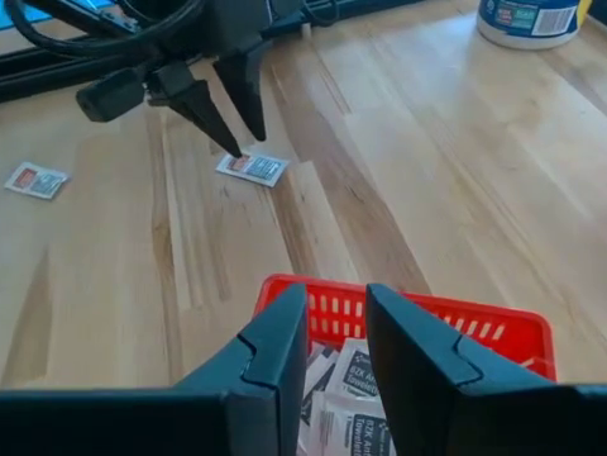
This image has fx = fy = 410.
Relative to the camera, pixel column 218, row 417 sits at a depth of 3.5 centimetres.
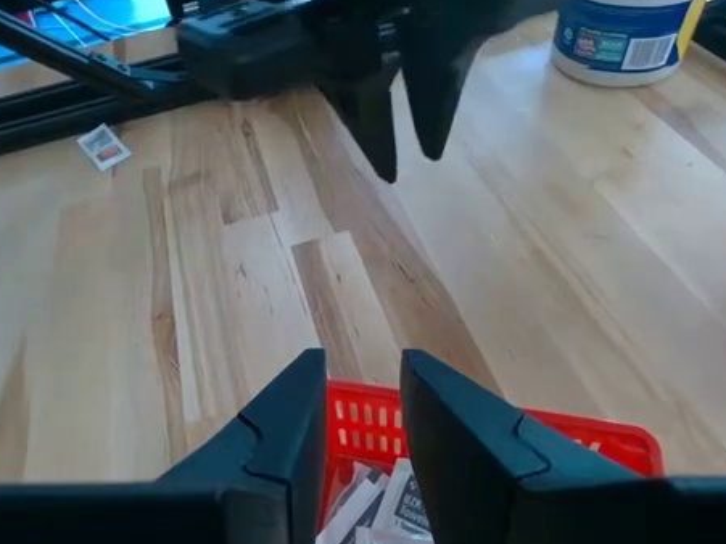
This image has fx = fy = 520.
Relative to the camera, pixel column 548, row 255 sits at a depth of 35.4 centimetres.
